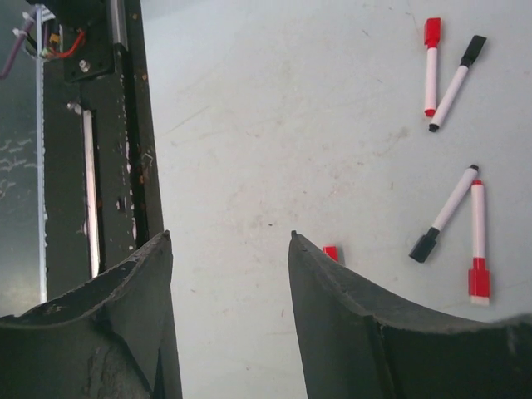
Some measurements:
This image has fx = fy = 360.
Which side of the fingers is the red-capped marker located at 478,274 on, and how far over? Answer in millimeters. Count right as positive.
215
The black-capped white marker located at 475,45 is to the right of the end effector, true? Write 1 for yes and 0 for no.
1
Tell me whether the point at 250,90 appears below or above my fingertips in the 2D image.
above
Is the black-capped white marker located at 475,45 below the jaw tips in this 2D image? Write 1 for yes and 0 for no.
0
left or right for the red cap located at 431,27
right
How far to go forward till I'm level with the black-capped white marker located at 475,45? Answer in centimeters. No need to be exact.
26
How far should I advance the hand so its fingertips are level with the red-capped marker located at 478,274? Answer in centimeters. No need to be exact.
6
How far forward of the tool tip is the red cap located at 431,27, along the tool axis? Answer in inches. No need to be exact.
11
